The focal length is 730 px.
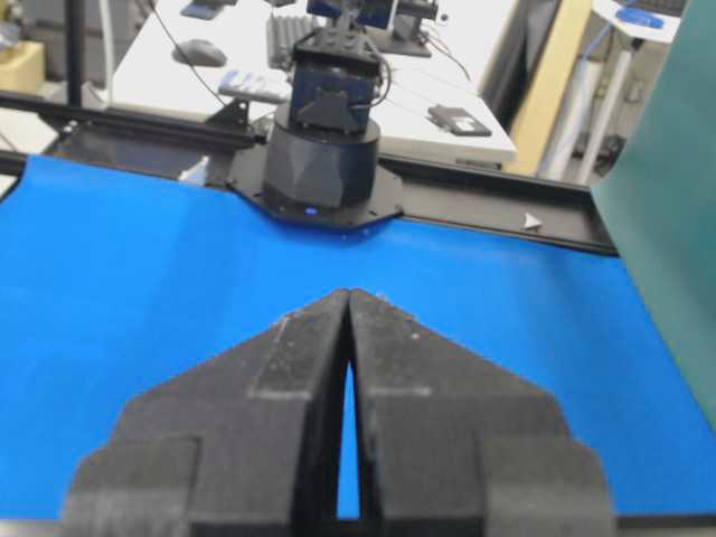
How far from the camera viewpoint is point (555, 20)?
2.506m

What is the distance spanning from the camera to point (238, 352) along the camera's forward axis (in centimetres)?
11.1

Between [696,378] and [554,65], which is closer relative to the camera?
[696,378]

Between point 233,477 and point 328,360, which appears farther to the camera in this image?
point 328,360

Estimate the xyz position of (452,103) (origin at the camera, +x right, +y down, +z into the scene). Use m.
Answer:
(0.184, -0.327, 1.358)

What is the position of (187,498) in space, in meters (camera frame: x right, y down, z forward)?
(-0.018, 0.024, 0.078)

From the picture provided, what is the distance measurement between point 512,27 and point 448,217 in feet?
6.347

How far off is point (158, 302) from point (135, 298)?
1.9 centimetres

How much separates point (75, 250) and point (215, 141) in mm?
301

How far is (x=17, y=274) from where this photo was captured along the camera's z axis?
0.613 m

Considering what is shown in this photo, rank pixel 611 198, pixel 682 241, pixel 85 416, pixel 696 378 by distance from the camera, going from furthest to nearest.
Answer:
pixel 611 198 → pixel 682 241 → pixel 696 378 → pixel 85 416

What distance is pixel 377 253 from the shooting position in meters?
0.758

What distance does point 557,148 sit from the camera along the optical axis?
2697 millimetres

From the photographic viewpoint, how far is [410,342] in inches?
4.55

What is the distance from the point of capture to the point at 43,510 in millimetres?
433

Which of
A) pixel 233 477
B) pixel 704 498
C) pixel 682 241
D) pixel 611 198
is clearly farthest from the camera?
pixel 611 198

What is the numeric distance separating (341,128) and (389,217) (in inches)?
4.36

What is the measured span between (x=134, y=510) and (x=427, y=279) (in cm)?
66.4

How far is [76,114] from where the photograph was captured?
894mm

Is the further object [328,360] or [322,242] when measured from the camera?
[322,242]

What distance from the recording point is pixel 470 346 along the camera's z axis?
2.166 feet

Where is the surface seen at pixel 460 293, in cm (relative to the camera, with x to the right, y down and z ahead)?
(10.6, 1.5, 72.4)

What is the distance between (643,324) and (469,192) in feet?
0.917
